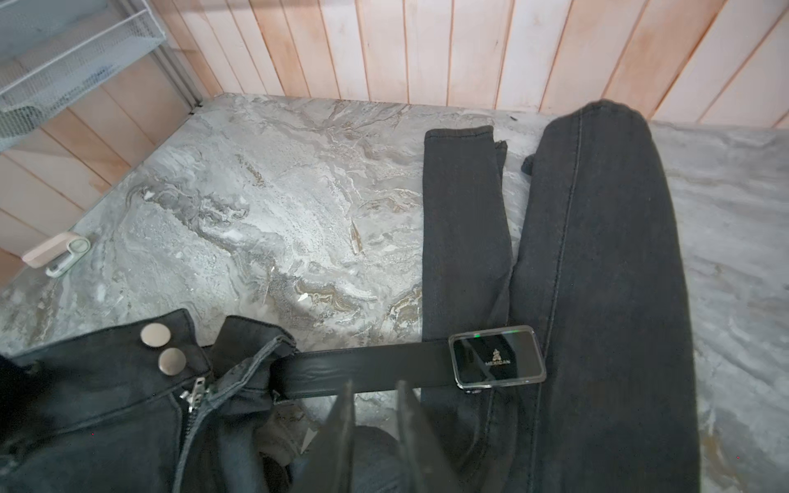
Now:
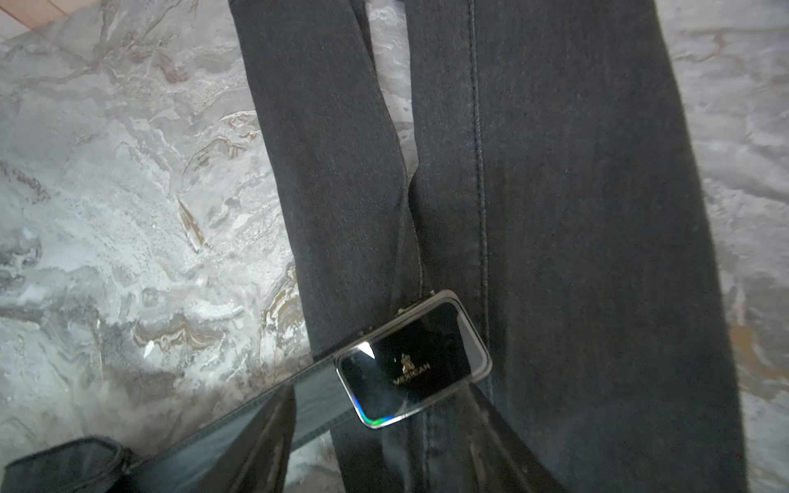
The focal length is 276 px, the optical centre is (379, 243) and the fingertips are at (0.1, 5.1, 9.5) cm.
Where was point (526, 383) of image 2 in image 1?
[565, 399]
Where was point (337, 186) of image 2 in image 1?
[462, 253]
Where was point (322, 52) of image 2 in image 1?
[472, 181]
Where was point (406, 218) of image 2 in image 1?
[507, 286]
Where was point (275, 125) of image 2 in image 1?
[434, 206]
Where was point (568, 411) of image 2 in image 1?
[589, 423]
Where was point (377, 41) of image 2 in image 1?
[505, 187]
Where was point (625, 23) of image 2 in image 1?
[658, 238]
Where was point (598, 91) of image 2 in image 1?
[637, 264]
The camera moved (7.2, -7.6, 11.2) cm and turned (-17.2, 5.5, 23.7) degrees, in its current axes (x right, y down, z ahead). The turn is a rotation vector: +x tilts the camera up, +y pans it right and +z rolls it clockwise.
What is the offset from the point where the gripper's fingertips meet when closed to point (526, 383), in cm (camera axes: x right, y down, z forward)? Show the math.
Match in image 1: (565, 399)
Lens distortion: small
Without the rotation = (565, 399) rotated by (17.2, -5.5, -23.7) degrees = (542, 231)
Disparity in y = 231 - 383 = -152 px
Pixels from centre = 231 - 243 = -12 px
Depth = (focal length × move down - pixels from centre × move ahead) / disparity = (276 × (-7.6) - (-12) × 11.2) / (-152) = (-2097.6 - (-134.4)) / (-152) = -1963.2 / (-152) = 12.9 cm
Right of the camera ≈ 6.9 cm
Down from the camera ≈ 6.2 cm
Offset = (right, down, depth) - fingertips = (6.9, 6.2, 12.9) - (0.1, 5.1, 9.5) = (6.8, 1.1, 3.4) cm
Between the fingers? no
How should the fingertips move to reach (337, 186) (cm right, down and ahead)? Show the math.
Match in image 1: (462, 253)
Lens distortion: small
Without the rotation = (462, 253) rotated by (17.2, -5.5, -23.7) degrees = (418, 141)
Disparity in x = 418 - 337 = 81 px
Pixels from centre = 418 - 379 = 39 px
Depth = (focal length × move right - pixels from centre × move ahead) / disparity = (276 × 7.2 - 39 × 11.2) / 81 = (1987.2 - 436.8) / 81 = 1550.4 / 81 = 19.1 cm
Right of the camera ≈ -2.9 cm
Down from the camera ≈ -3.6 cm
Offset = (right, down, depth) - fingertips = (-2.9, -3.6, 19.1) - (0.1, 5.1, 9.5) = (-3.0, -8.7, 9.6) cm
Between the fingers? no
